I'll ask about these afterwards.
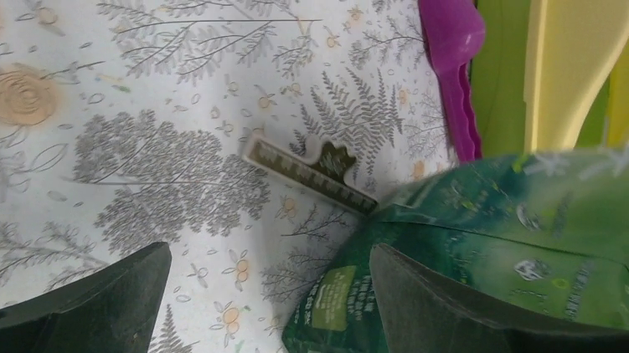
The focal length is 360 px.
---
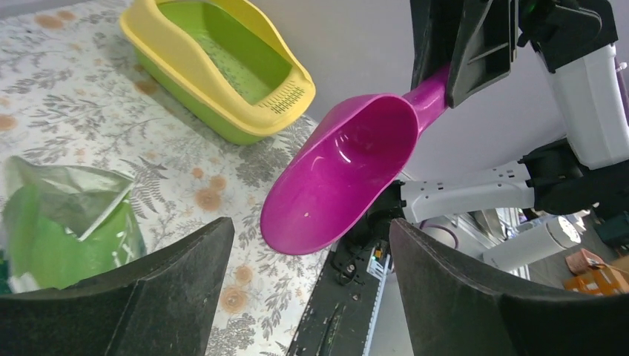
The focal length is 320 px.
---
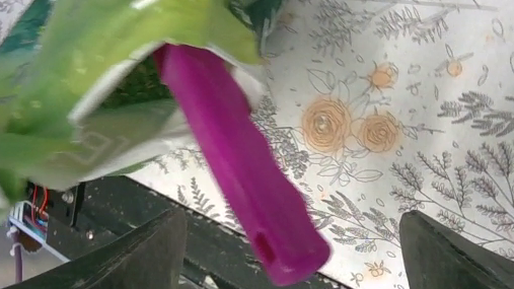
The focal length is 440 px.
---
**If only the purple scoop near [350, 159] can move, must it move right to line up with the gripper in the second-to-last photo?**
No.

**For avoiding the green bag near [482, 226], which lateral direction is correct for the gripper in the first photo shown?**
Left.

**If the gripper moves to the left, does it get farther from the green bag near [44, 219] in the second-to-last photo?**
No.

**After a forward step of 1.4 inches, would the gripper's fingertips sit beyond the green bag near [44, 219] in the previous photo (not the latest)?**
Yes.

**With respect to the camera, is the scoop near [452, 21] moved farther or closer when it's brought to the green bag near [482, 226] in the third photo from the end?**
Closer.

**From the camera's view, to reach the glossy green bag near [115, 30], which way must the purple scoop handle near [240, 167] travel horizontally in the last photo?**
Left.

